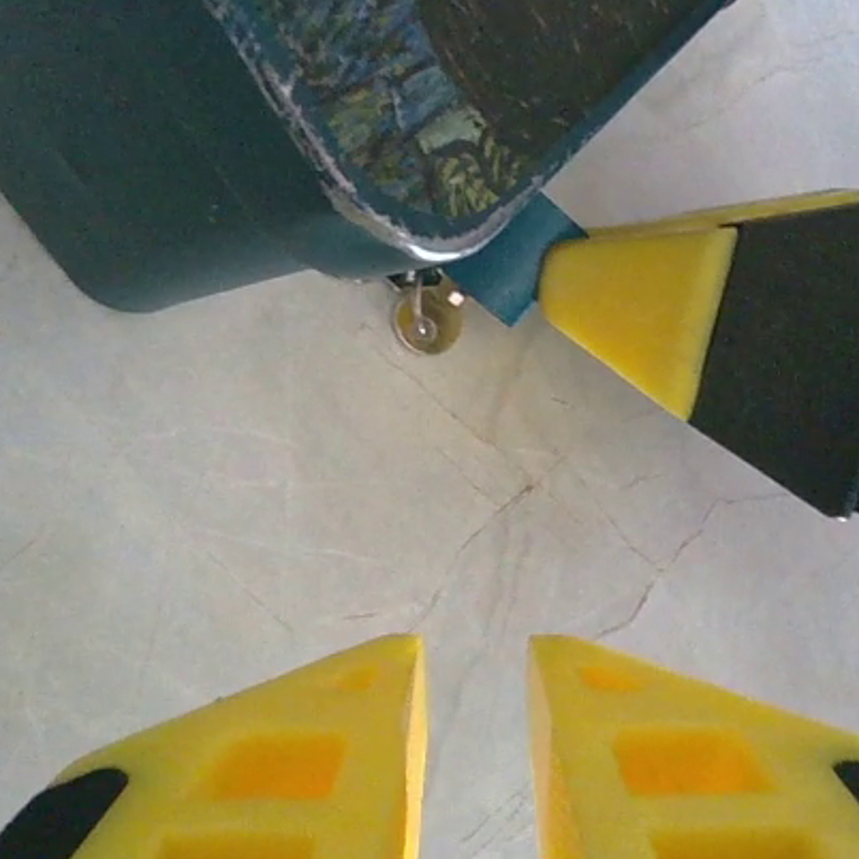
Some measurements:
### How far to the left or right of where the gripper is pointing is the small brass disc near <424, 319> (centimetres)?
It's 1 centimetre left.

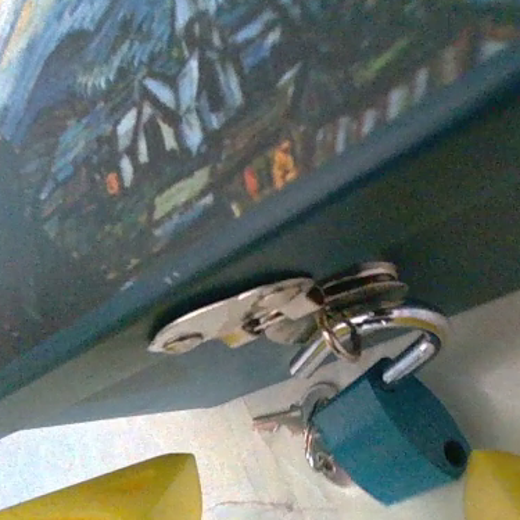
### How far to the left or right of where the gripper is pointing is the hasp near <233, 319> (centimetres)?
It's 1 centimetre left.

